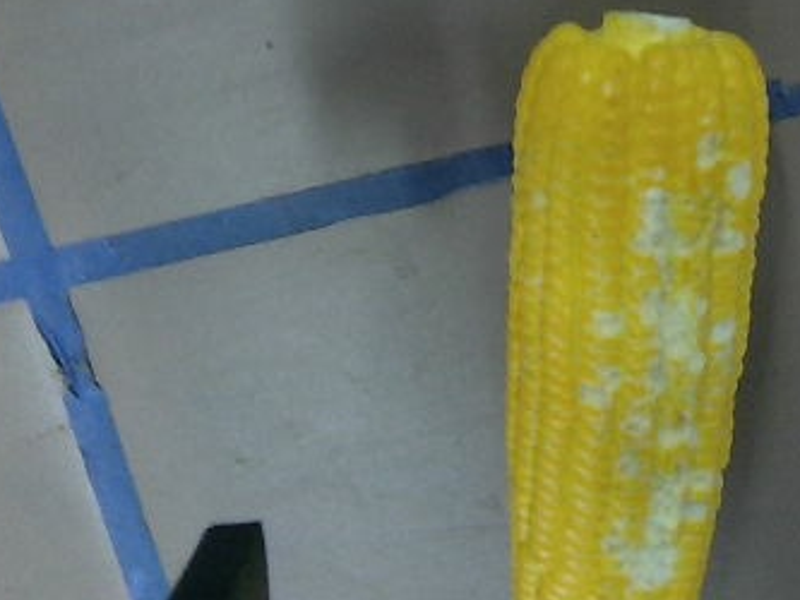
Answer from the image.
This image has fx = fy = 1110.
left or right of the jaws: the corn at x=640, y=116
Right
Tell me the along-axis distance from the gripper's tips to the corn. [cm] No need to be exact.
About 6 cm
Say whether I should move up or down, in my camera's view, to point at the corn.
Up
